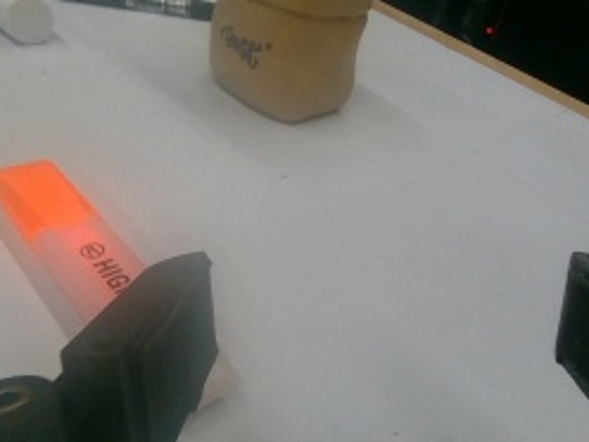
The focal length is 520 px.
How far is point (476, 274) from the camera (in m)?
0.222
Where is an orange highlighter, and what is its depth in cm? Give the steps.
Pixel: (93, 264)
Edges: (34, 253), (90, 205)
Apparent size = √((90 - 34)² + (253 - 205)²) = 74 px
Real size ≈ 2.4 cm
Depth = focal length × real size / apparent size = 520 × 2.4 / 74 = 16.9 cm
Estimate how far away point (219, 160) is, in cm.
24.3
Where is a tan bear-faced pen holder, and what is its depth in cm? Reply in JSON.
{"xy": [288, 27], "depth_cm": 25.0}
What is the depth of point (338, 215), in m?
0.232
